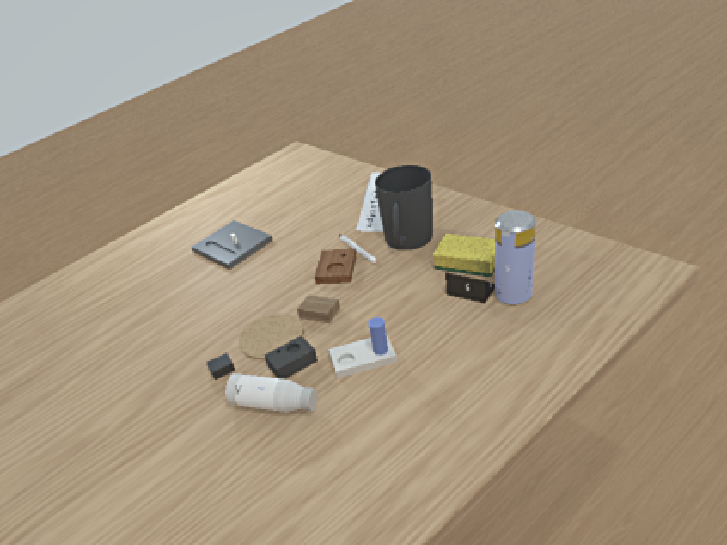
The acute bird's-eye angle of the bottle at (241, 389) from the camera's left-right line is 16 deg.
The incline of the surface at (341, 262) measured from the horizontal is 6 deg.
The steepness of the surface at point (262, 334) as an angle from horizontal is 0 deg.
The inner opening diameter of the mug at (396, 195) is 91mm.
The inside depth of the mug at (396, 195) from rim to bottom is 112mm.
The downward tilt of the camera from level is 35 deg.
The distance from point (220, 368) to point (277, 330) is 115mm.
